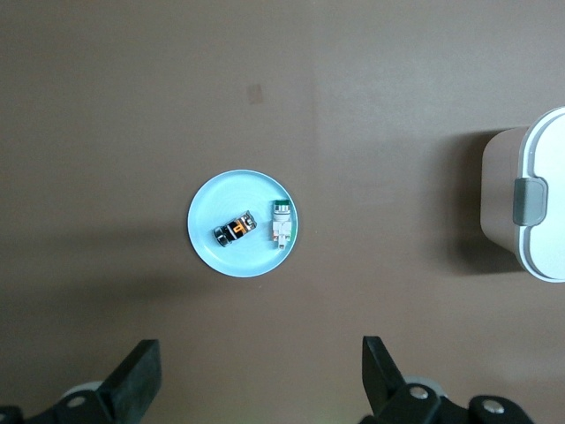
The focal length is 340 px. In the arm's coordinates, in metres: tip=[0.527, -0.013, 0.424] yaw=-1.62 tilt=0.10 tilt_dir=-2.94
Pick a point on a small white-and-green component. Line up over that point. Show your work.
Small white-and-green component: at (281, 208)
Going straight down, the gripper lands at: (272, 206)
Gap right in the picture ~ 0.013 m
Gap up in the picture ~ 0.001 m
Picture right, in the arm's axes = (cos(yaw), sin(yaw)) = (cos(-1.62), sin(-1.62)) = (-0.049, -0.999)
Picture up, in the arm's axes = (-sin(yaw), cos(yaw)) = (0.999, -0.049)
Move = gap right * picture right + gap up * picture up = 0.013 * (-0.049, -0.999) + 0.001 * (0.999, -0.049) = (0.000, -0.013) m
Target = tip + move = (0.527, -0.013) + (0.000, -0.013) = (0.527, -0.026) m
Distance to move = sqrt(0.000**2 + (-0.013)**2) = 0.013 m
Lined up already (within 0.02 m)? 0.013 < 0.02, so yes
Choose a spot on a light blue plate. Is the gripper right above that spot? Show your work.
Light blue plate: at (232, 193)
Going straight down, the gripper lands at: (272, 206)
Gap right in the picture ~ -0.068 m
Gap up in the picture ~ 0.023 m
Picture right, in the arm's axes = (cos(yaw), sin(yaw)) = (cos(-1.62), sin(-1.62)) = (-0.049, -0.999)
Picture up, in the arm's axes = (-sin(yaw), cos(yaw)) = (0.999, -0.049)
Move = gap right * picture right + gap up * picture up = -0.068 * (-0.049, -0.999) + 0.023 * (0.999, -0.049) = (0.026, 0.067) m
Target = tip + move = (0.527, -0.013) + (0.026, 0.067) = (0.553, 0.054) m
Distance to move = sqrt(0.026**2 + 0.067**2) = 0.072 m
Lined up (within 0.02 m)? 0.072 >= 0.02, so no
